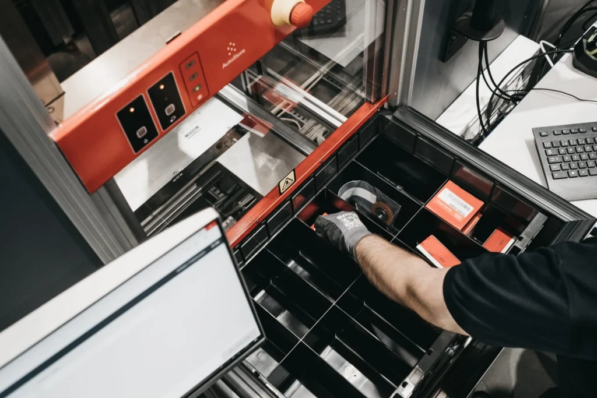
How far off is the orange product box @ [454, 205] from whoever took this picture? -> 187.4 centimetres.
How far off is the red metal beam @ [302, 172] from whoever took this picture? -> 177.2 centimetres.
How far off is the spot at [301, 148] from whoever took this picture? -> 188.3 centimetres.
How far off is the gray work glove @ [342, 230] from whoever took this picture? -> 180.3 centimetres.
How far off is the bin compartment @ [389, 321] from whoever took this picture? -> 184.7 centimetres.
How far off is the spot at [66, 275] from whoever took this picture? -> 150.9 centimetres.
